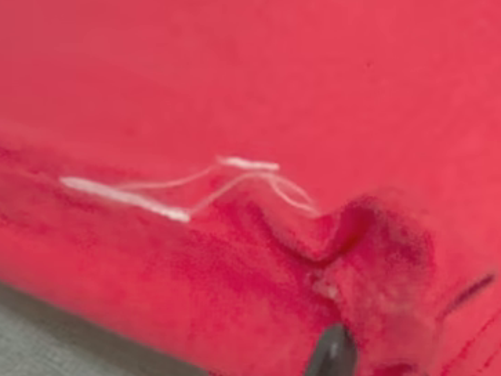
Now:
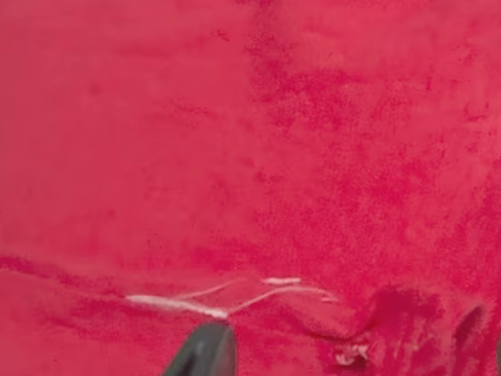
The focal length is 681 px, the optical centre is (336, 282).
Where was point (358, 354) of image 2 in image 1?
moved
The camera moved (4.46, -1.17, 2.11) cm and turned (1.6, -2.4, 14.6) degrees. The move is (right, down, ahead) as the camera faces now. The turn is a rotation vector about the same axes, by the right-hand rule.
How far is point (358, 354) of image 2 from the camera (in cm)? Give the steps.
In image 1: it moved, so can't triangulate
Estimated depth ~ 15.4 cm
